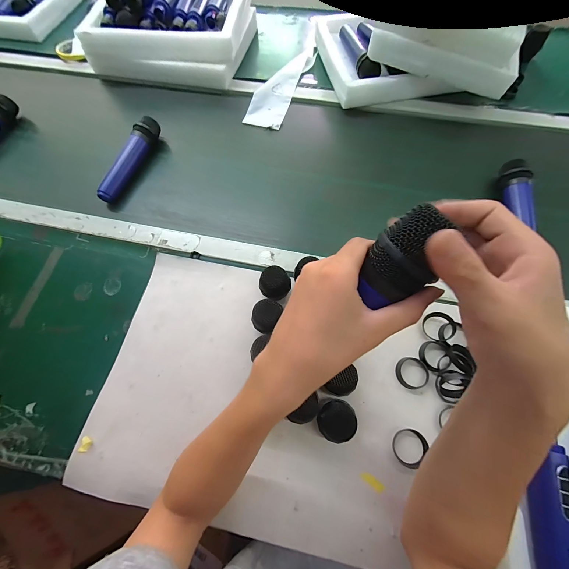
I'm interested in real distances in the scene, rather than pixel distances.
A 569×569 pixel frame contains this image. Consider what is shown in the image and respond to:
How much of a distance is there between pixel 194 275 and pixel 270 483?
31.7 centimetres

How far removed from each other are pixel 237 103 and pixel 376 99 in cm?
31.9

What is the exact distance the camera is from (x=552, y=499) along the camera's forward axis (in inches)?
10.89

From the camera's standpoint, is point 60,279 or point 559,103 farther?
point 559,103

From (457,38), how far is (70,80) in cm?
87.1

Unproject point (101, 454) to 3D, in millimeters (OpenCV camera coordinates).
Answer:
(-243, 226, 346)

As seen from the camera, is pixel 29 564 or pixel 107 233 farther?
pixel 29 564

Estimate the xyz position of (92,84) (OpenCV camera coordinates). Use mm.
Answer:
(-491, -510, 665)

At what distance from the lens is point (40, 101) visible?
62.9cm

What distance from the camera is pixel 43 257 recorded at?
1.521 ft

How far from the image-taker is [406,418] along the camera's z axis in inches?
13.93

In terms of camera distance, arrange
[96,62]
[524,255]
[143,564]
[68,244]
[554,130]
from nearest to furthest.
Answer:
[524,255]
[143,564]
[68,244]
[554,130]
[96,62]

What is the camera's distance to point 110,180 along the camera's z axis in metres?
0.495

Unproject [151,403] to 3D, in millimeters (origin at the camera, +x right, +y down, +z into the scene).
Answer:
(-190, 170, 371)

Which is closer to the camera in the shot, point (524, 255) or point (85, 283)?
point (524, 255)

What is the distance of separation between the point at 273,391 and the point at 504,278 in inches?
6.37

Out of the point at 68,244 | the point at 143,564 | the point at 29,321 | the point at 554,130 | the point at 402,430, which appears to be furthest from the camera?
the point at 554,130

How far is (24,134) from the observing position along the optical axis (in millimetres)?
604

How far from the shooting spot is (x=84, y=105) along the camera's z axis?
670 mm

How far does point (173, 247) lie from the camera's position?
46.6 cm

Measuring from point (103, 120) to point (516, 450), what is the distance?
3.280 ft

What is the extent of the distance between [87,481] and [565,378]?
1.652 feet

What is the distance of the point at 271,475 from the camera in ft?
1.098
